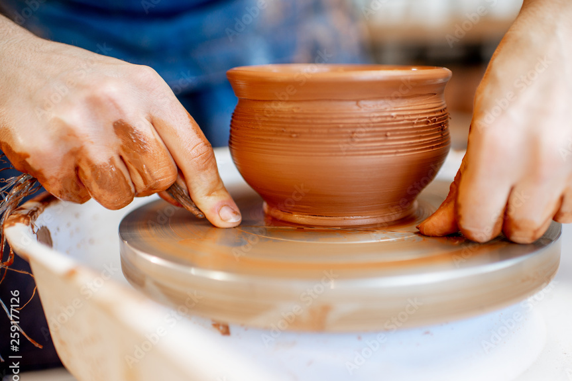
the clay pot at (339, 140) vs the spot at (73, 220) closest:
clay pot at (339, 140)
the spinning wheel disc at (328, 270) distance to camera (centimeters):
35.7
depth at the pot rim at (334, 81) (centimeters):
38.2
line length the pot rim at (334, 81) to the spot at (215, 220) (centimeters):
11.7
line length the clay pot at (339, 140) to the spinning wheel disc at (328, 270) (centimeters):
8.3
measured distance the spot at (277, 145) to the spot at (73, 220) (centimeters):
19.5
depth reading for the spot at (277, 145) (centimeters):
41.1
